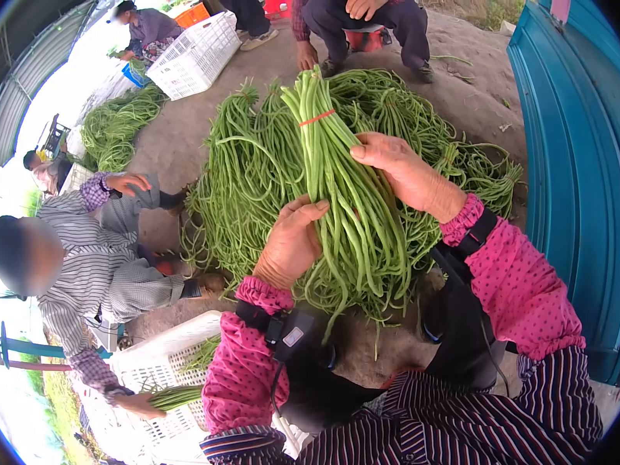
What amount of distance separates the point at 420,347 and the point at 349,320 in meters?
0.246

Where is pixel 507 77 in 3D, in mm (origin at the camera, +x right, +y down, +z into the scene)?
(1045, -797, 706)

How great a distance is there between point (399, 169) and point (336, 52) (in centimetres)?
95.2

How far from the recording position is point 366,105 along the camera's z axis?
2.279 ft

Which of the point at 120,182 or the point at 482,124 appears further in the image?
the point at 482,124

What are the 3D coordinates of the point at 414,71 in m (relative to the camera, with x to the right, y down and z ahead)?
(0.476, -0.720, 0.817)

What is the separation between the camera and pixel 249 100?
1.941 ft

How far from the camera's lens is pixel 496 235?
20.8cm

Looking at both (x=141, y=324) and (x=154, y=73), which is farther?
(x=154, y=73)

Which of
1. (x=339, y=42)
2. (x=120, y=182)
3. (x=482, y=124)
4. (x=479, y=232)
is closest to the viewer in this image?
(x=479, y=232)

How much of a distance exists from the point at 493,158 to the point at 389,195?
72.5 cm

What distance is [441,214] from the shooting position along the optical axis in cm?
25.4

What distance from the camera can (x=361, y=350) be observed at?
666mm

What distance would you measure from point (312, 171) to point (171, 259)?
36.16 inches

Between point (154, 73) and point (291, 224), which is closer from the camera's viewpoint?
point (291, 224)

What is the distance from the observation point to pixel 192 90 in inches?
46.40

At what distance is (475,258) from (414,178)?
0.390ft

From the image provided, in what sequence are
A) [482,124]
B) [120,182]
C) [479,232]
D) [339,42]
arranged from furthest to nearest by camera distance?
[339,42] > [482,124] > [120,182] > [479,232]

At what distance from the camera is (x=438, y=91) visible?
802 mm

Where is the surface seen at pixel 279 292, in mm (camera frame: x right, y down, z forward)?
(-38, 74, 286)

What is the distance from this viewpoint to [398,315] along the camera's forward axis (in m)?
0.647

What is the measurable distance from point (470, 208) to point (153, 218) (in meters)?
1.241

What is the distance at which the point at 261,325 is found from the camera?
274 millimetres
